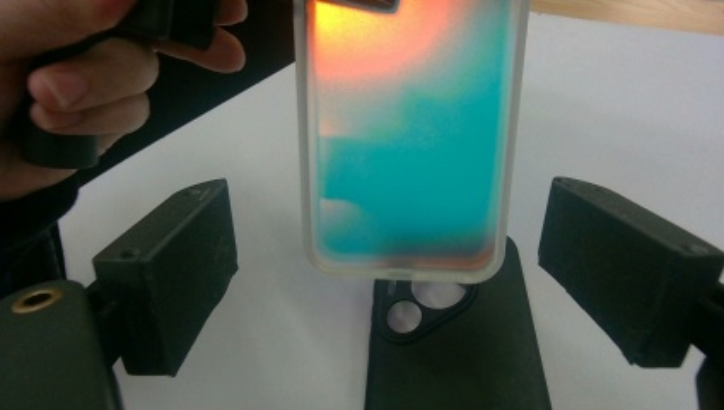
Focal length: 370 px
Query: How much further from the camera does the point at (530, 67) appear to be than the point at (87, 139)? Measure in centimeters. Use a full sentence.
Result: Subtracting the depth of the point at (87, 139) from that of the point at (530, 67) gives 18.1 centimetres.
